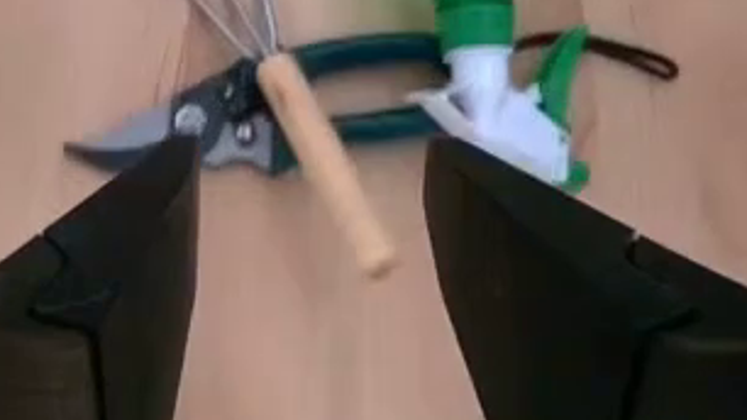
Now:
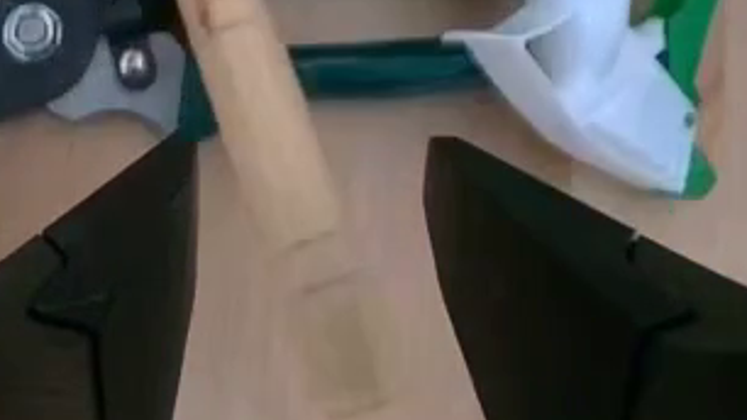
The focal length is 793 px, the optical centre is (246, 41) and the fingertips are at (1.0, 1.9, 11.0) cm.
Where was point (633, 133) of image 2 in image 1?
[525, 148]
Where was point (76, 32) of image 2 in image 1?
[213, 118]
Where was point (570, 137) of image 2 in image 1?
[487, 151]
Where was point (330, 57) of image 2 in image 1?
[354, 120]
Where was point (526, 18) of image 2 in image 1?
[451, 87]
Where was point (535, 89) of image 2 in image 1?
[460, 124]
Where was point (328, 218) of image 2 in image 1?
[363, 207]
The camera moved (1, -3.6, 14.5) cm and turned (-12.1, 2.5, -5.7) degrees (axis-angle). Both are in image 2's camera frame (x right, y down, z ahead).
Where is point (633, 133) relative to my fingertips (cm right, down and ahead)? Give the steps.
In image 1: (525, 148)
Lens distortion: small
With the camera's turn undone = (525, 148) rotated by (12.1, -2.5, 5.7) degrees = (481, 5)
Parallax in x = 481 - 633 = -152 px
Pixels from centre = 481 - 246 = 235 px
Depth = (focal length * move right - pixels from centre * move ahead) / parallax = (793 * 1 - 235 * 14.5) / (-152) = (793 - 3407.5) / (-152) = -2614.5 / (-152) = 17.2 cm
Right of the camera = (x - centre x) * depth / focal length = (633 - 246) * 17.2 / 793 = 8.4 cm
Down from the camera = (y - centre y) * depth / focal length = (133 - 41) * 17.2 / 793 = 2.0 cm
Offset = (right, down, depth) - fingertips = (8.4, 2.0, 17.2) - (1.0, 1.9, 11.0) = (7.4, 0.1, 6.2) cm
Between the fingers? no
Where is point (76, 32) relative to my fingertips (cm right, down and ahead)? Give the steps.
In image 1: (213, 118)
Lens distortion: small
With the camera's turn undone = (213, 118) rotated by (12.1, -2.5, 5.7) degrees = (179, -55)
Parallax in x = 179 - 76 = 103 px
Pixels from centre = 179 - 246 = -67 px
Depth = (focal length * move right - pixels from centre * move ahead) / parallax = (793 * 1 - (-67) * 14.5) / 103 = (793 - (-971.5)) / 103 = 1764.5 / 103 = 17.1 cm
Right of the camera = (x - centre x) * depth / focal length = (76 - 246) * 17.1 / 793 = -3.7 cm
Down from the camera = (y - centre y) * depth / focal length = (32 - 41) * 17.1 / 793 = -0.2 cm
Offset = (right, down, depth) - fingertips = (-3.7, -0.2, 17.1) - (1.0, 1.9, 11.0) = (-4.7, -2.1, 6.1) cm
Between the fingers? no
